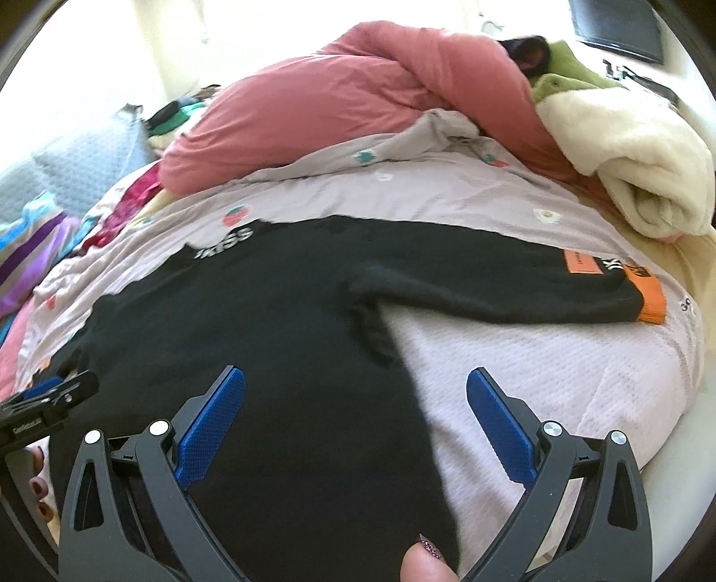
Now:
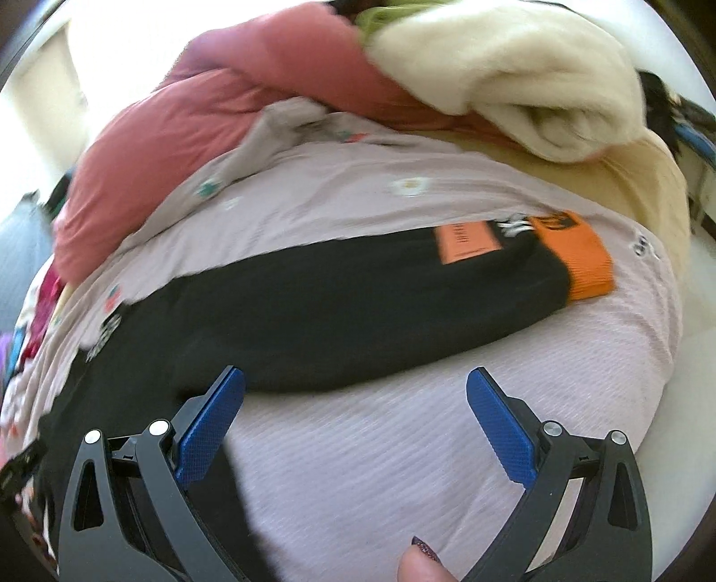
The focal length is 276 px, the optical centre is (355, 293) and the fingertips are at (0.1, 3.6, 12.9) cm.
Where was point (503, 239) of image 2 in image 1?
[604, 270]
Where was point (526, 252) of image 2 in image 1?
[617, 281]
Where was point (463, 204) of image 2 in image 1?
[580, 241]
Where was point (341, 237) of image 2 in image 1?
[499, 232]
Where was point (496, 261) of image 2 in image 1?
[598, 280]
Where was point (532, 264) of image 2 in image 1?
[619, 289]
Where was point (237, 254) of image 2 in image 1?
[407, 217]
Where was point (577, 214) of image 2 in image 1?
[650, 271]
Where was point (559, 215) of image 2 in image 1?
[639, 268]
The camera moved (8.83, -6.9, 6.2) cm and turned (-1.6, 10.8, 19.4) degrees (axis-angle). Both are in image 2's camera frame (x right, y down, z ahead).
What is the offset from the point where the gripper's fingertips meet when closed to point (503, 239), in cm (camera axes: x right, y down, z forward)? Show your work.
Same point in image 1: (604, 270)
Lens distortion: too large to triangulate
Depth by eye ≈ 17.6 cm
Right of the camera ≈ 10.7 cm
Down from the camera ≈ -3.9 cm
Offset = (right, down, depth) - fingertips = (10.7, -3.9, 17.6) - (0.1, 3.6, 12.9) = (10.6, -7.5, 4.7) cm
Between the fingers? no
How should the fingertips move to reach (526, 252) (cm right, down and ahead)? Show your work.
Same point in image 1: (617, 281)
Lens distortion: too large to triangulate
Depth by eye ≈ 15.3 cm
Right of the camera ≈ 11.1 cm
Down from the camera ≈ -2.7 cm
Offset = (right, down, depth) - fingertips = (11.1, -2.7, 15.3) - (0.1, 3.6, 12.9) = (11.0, -6.3, 2.4) cm
Between the fingers? no
